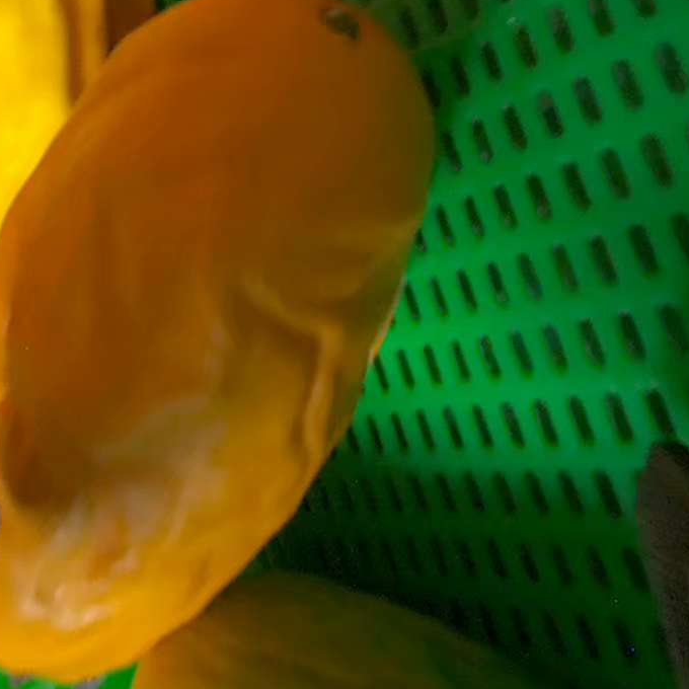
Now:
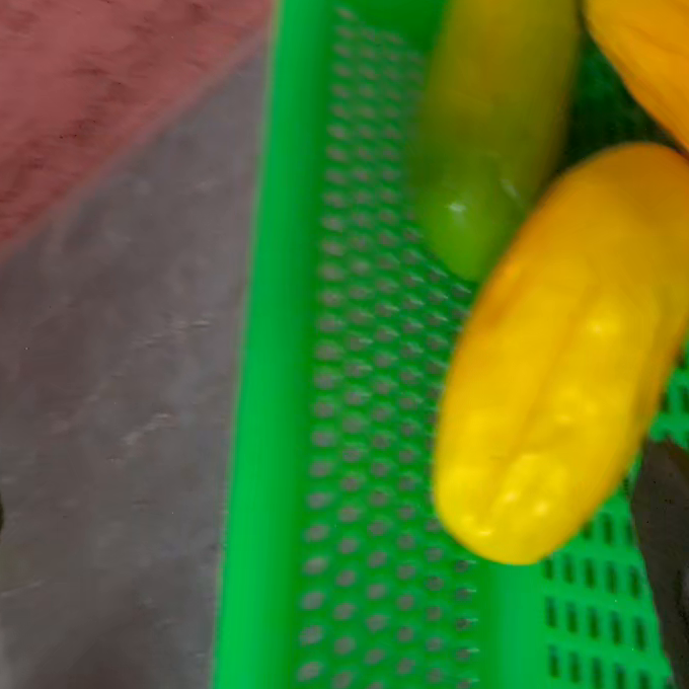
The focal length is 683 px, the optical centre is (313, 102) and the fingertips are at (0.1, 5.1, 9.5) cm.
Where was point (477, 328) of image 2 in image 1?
out of view
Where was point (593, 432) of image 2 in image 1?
[40, 162]
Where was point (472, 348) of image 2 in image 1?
out of view
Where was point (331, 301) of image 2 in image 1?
out of view
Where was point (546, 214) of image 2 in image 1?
out of view
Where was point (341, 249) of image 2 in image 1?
out of view
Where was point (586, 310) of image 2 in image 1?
out of view
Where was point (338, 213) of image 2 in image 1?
out of view
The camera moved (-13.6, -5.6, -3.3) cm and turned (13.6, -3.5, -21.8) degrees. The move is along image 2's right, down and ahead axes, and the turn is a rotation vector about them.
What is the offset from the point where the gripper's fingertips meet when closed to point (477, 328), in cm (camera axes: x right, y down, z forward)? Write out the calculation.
In image 1: out of view, so can't triangulate
Estimated depth ≈ 20.1 cm
Right of the camera ≈ 4.8 cm
Down from the camera ≈ 6.2 cm
From the fingertips = (right, down, depth) − fingertips = (4.8, 6.2, 20.1) − (0.1, 5.1, 9.5) = (4.7, 1.1, 10.6) cm
Between the fingers? no
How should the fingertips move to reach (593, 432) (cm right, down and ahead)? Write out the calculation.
In image 1: (40, 162)
Lens distortion: small
Without the rotation = (40, 162) rotated by (-13.6, 3.5, 21.8) degrees = (45, 223)
Shift in x = 45 − 593 = -548 px
Pixels from centre = 45 − 313 = -268 px
Depth = (focal length × move right − pixels from centre × move ahead) ÷ shift = (683 × (-13.6) − (-268) × (-3.3)) ÷ (-548) = (-9288.8 − 884.4) ÷ (-548) = -10173.2 ÷ (-548) = 18.6 cm
Right of the camera ≈ 7.6 cm
Down from the camera ≈ 8.4 cm
From the fingertips = (right, down, depth) − fingertips = (7.6, 8.4, 18.6) − (0.1, 5.1, 9.5) = (7.5, 3.3, 9.1) cm
Between the fingers? no
